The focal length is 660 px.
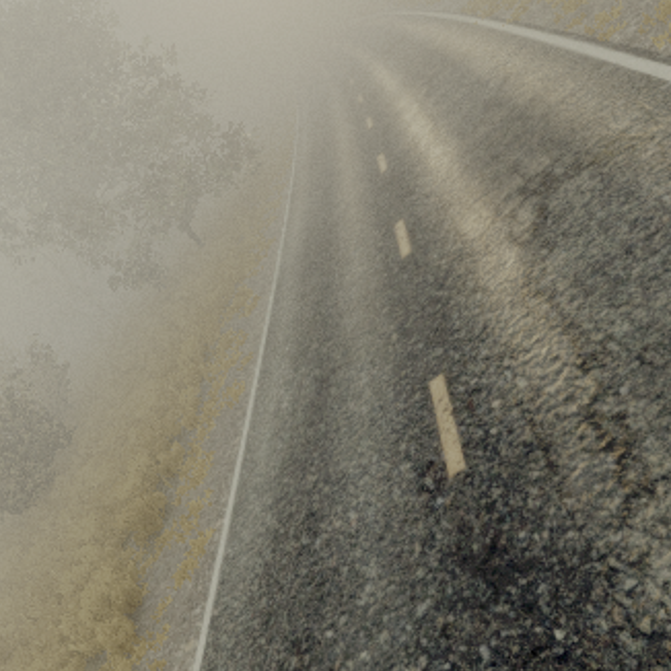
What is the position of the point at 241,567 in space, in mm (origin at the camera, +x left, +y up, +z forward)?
(1126, -2714, 7504)

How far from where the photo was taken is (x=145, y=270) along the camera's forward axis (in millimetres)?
32279

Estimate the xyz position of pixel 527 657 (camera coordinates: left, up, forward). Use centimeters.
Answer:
(-111, -193, 406)

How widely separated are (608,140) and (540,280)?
224 centimetres

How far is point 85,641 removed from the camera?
30.4ft

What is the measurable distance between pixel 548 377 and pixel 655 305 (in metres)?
0.94

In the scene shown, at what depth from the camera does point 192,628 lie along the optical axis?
25.3 ft

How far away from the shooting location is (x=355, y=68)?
31636mm

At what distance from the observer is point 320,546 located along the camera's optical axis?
21.4 ft

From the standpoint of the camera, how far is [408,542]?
5568 mm

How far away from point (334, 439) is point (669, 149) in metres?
4.49

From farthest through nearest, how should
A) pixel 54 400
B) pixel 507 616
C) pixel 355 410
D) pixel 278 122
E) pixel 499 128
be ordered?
pixel 278 122 > pixel 54 400 > pixel 499 128 > pixel 355 410 > pixel 507 616

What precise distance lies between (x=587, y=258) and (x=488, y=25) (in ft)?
40.4

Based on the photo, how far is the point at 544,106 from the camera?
10.3 m

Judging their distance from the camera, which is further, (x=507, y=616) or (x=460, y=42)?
(x=460, y=42)

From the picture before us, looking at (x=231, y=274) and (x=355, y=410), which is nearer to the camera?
(x=355, y=410)

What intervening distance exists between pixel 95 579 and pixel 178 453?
2.84m

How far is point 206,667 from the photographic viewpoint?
6631mm

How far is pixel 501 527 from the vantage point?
495 centimetres

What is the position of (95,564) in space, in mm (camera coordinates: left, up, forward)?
(4620, -4407, 11894)

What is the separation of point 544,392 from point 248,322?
11048 millimetres

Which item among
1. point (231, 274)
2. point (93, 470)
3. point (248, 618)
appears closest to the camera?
point (248, 618)

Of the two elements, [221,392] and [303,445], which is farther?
[221,392]
